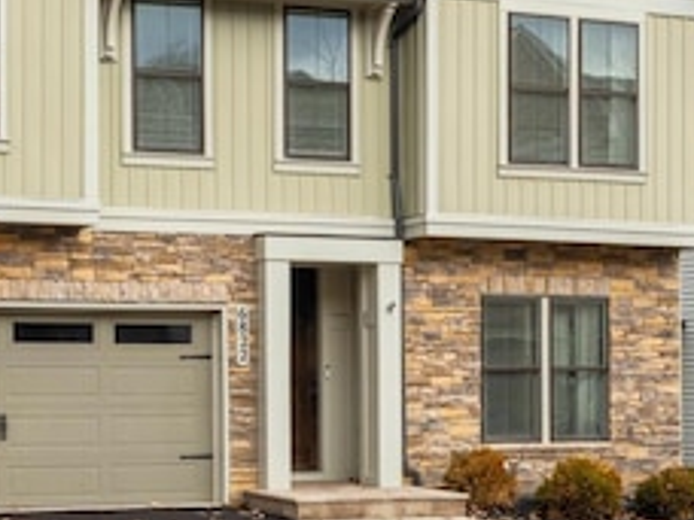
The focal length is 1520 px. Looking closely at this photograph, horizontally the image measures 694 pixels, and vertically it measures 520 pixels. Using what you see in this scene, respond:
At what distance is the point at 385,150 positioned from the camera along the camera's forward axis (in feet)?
52.8

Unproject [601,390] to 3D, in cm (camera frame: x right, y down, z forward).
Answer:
(275, 144, 1708)

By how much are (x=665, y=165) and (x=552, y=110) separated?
4.94ft

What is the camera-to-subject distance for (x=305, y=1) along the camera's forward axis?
51.0 ft

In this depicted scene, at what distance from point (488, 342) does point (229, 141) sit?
3.62m

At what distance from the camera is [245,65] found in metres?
15.3

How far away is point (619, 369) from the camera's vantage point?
56.3ft

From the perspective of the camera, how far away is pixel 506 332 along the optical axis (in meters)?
16.6

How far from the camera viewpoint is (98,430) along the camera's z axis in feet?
47.8

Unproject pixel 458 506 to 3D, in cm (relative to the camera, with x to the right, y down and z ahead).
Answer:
(106, 238, 1488)

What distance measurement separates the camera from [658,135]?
55.9 ft

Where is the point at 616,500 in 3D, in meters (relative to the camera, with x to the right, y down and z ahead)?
(2.75, 2.49, 16.12)

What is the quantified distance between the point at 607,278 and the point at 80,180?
6242mm

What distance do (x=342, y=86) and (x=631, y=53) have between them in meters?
3.26

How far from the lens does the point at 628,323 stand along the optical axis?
56.6 ft

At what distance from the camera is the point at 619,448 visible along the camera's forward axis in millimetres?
17062

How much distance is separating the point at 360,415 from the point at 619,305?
3.25 metres

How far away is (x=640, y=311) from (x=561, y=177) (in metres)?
1.97
